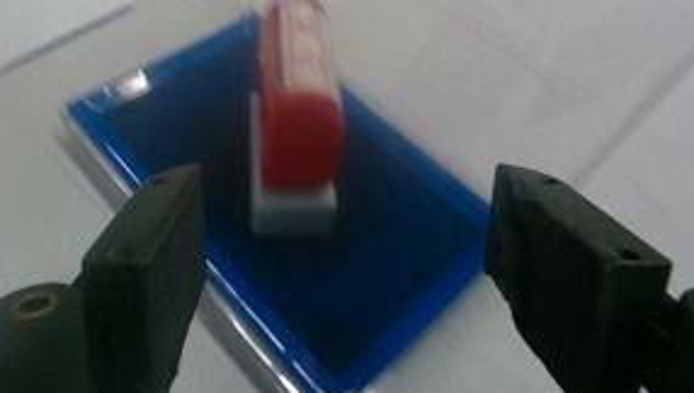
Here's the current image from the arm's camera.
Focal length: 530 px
What's the camera depth reading for the spot at pixel (569, 110) in millimetres?
Approx. 231 mm
What's the camera depth reading for the red stamp near (299, 90) in millimetres?
Approx. 134 mm
What's the camera depth reading for the spot at pixel (433, 134) in millimetres?
Approx. 212 mm
What's the camera depth reading for the spot at pixel (454, 47) in millimetres?
Approx. 242 mm
What's the camera depth reading for the spot at pixel (411, 241) in millimetres?
Approx. 165 mm
What's the camera depth reading for the spot at pixel (163, 93) in millimetres?
Approx. 180 mm
What's the distance from my viewpoint to the spot at pixel (675, 180) in millimetres?
Approx. 219 mm
What's the depth of the spot at pixel (428, 81) in this frame in millimetres?
Approx. 228 mm
